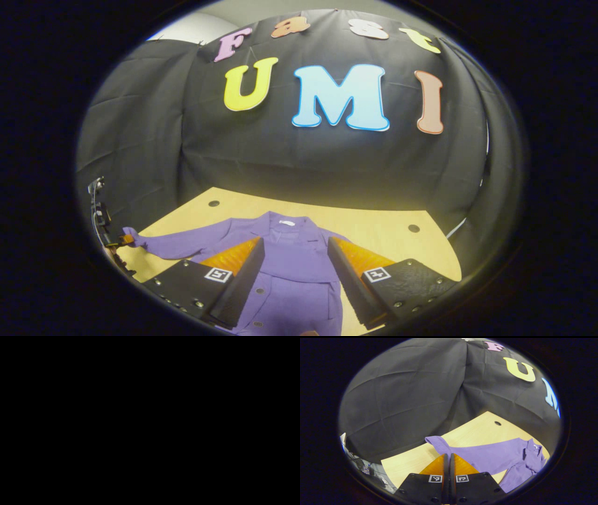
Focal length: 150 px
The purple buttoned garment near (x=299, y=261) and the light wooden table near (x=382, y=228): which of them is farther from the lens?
light wooden table
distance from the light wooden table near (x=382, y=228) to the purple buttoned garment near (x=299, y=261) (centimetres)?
31.2
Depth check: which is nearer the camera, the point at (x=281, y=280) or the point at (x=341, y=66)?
point at (x=281, y=280)
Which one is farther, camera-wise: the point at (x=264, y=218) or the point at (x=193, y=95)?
point at (x=193, y=95)
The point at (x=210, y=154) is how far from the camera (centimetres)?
72.1
